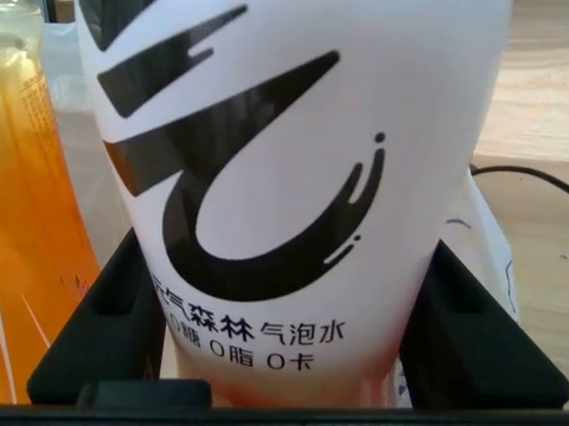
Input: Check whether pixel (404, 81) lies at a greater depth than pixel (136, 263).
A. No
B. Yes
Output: A
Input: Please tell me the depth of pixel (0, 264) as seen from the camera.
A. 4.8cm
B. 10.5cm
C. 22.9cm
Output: B
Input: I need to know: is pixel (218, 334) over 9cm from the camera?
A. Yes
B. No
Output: B
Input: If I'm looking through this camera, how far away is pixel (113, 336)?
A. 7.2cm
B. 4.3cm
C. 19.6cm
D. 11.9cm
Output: A
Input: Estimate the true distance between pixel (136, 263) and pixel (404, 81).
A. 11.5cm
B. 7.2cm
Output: B
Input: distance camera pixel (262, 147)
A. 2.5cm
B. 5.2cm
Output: B
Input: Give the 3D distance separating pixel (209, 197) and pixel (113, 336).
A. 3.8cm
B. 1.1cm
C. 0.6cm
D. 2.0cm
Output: A
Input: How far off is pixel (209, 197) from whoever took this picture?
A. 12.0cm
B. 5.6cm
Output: B
